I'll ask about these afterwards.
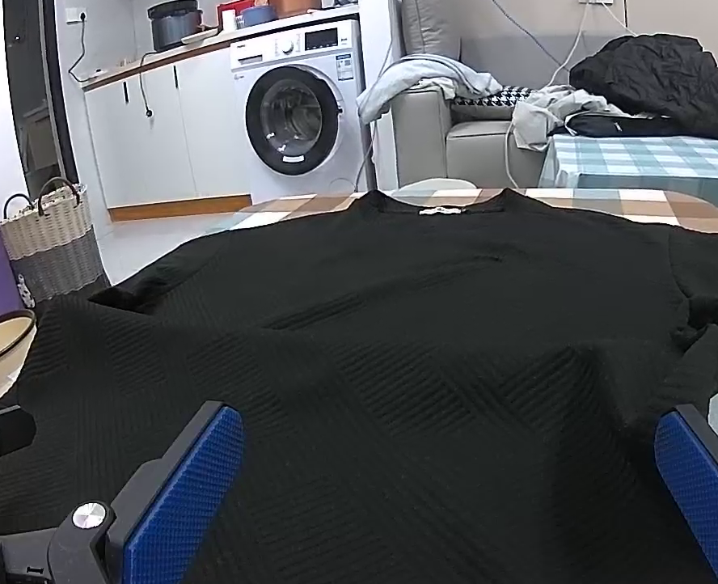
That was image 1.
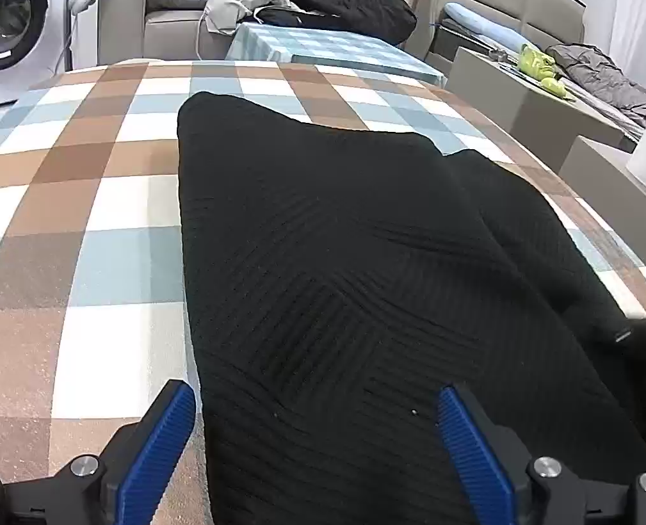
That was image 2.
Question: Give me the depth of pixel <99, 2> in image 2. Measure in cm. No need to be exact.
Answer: 128cm

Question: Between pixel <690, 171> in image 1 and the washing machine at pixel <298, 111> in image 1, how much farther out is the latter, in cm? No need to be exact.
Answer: 127cm

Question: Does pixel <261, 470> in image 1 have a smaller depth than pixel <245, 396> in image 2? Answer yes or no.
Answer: No

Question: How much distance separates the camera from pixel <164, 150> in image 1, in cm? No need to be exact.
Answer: 275cm

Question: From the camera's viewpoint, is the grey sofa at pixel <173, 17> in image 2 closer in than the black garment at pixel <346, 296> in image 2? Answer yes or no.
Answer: No

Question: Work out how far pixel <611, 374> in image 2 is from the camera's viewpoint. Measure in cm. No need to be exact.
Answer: 23cm

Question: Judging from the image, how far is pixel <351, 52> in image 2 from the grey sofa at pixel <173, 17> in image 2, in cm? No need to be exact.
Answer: 88cm

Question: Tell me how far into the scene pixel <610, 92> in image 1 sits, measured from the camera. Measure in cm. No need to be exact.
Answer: 167cm

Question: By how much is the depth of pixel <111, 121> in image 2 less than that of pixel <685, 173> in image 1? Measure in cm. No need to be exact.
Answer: 70cm

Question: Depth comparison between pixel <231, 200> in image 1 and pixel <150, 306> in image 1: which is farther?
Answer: Pixel <231, 200> in image 1

